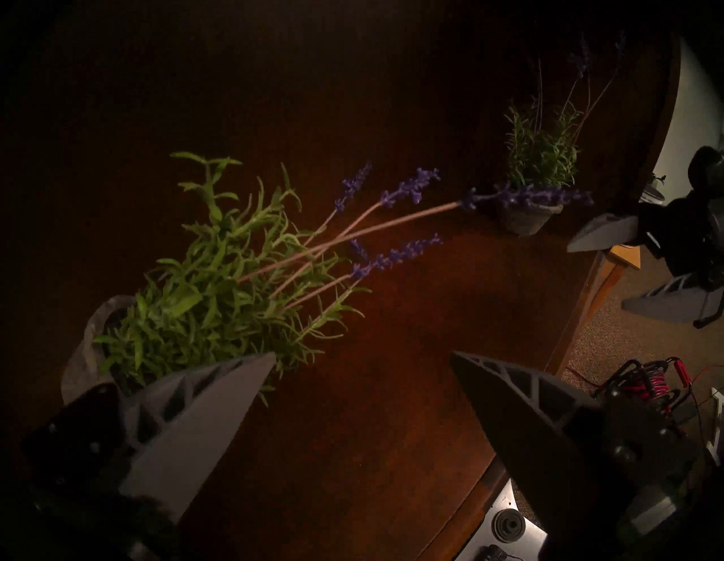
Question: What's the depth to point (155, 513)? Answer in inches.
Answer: 1.7 in

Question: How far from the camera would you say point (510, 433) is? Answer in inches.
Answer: 2.8 in

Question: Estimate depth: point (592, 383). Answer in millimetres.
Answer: 1060 mm

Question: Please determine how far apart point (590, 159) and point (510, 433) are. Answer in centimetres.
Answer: 52.1 cm

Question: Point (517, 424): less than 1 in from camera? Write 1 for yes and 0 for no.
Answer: 0

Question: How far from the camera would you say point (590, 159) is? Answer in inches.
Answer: 15.2 in

